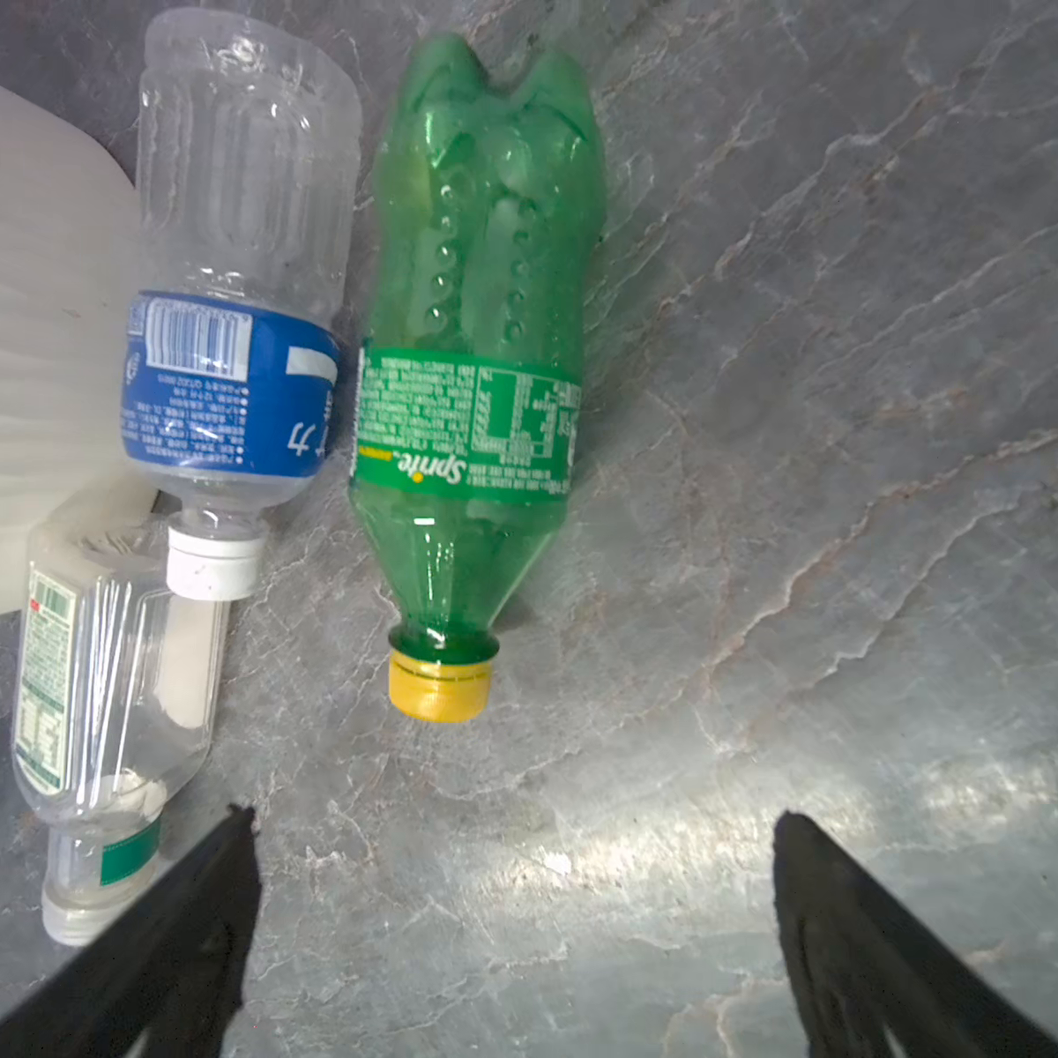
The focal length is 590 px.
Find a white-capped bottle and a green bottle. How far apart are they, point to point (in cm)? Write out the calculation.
White-capped bottle: pixel (249, 104), depth ≈ 16.5 cm
Green bottle: pixel (489, 167), depth ≈ 13.9 cm
Offset across the image ≈ 7.5 cm
Depth offset = 16.5 − 13.9 = 2.6 cm
Total distance = √(offset across the image² + depth offset²) = √(7.5² + 2.6²) = 7.9 cm
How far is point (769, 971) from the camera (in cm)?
17.5
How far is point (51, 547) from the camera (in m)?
0.210
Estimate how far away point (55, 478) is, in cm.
22.1
